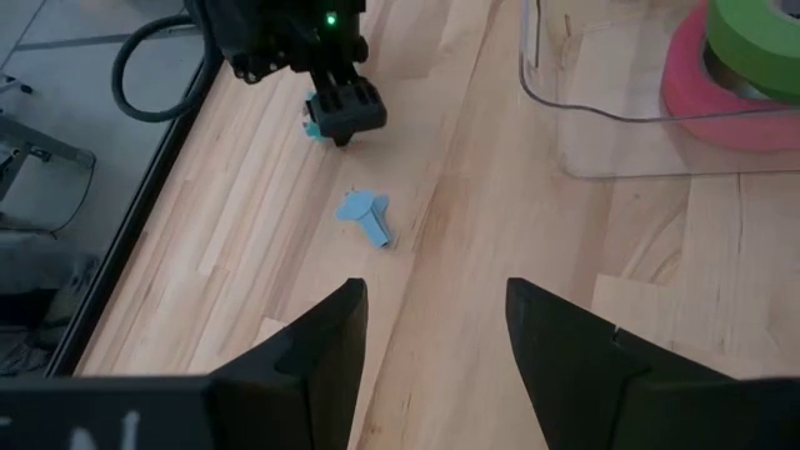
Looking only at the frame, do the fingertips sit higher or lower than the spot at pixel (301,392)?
Higher.
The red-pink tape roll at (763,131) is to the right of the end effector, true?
Yes.
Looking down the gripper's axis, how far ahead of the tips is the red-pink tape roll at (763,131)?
5.7 inches.
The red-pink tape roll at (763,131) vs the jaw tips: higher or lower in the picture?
Higher.
